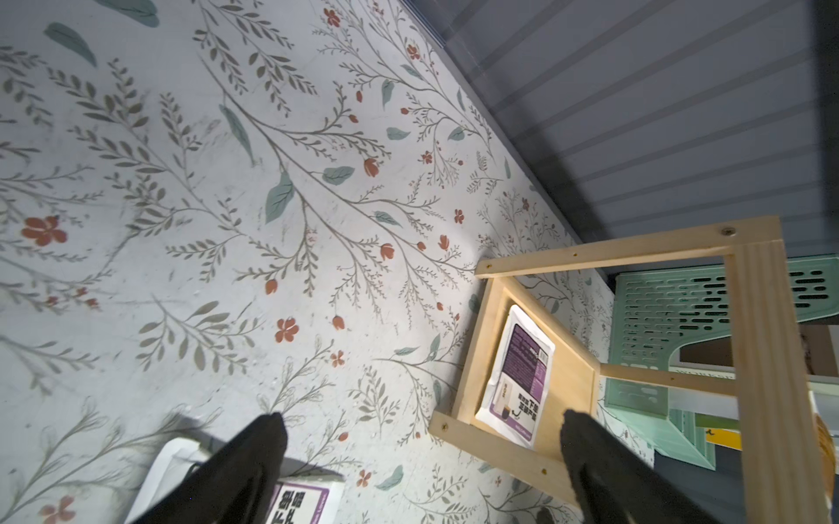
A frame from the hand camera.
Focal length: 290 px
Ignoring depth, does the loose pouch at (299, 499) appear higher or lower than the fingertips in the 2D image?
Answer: Lower.
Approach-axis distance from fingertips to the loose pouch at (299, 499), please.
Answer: 4.5cm.
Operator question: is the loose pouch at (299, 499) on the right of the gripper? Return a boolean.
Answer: False
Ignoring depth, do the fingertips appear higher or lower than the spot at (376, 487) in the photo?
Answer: Higher.
